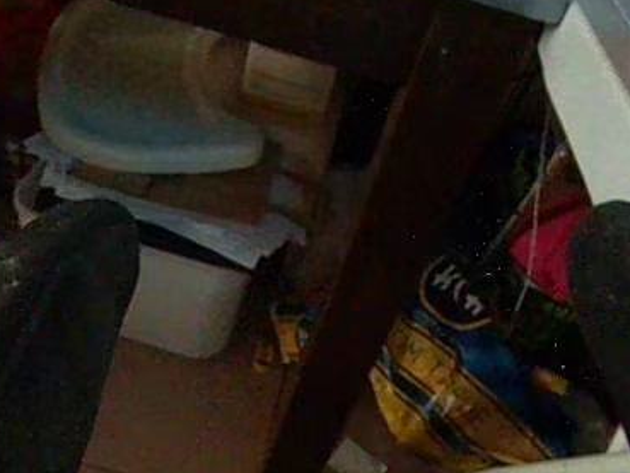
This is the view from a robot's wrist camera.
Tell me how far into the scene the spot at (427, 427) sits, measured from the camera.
Its depth is about 0.844 m.

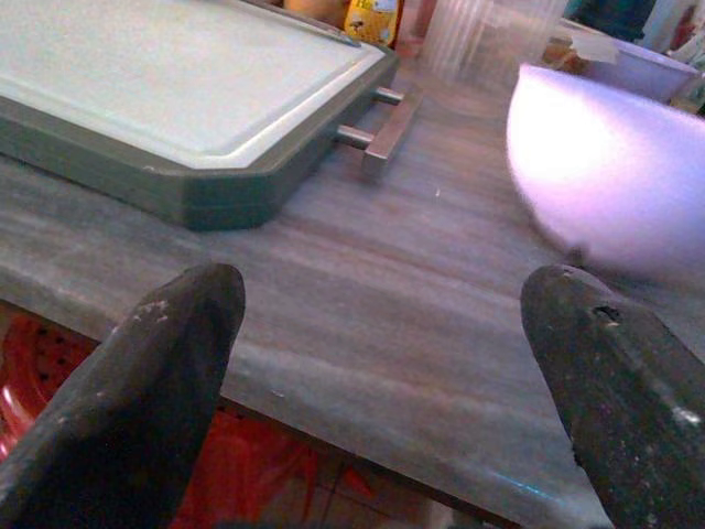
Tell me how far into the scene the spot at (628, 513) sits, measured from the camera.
Its depth is about 0.063 m.

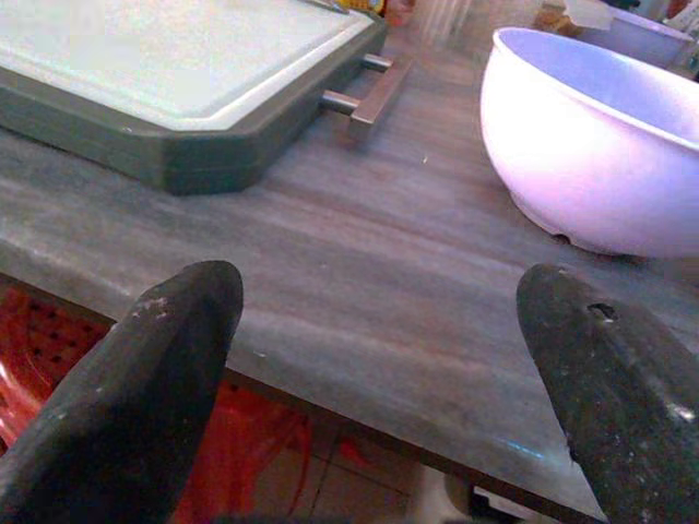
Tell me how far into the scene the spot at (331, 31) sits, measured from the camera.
Its depth is about 0.298 m.

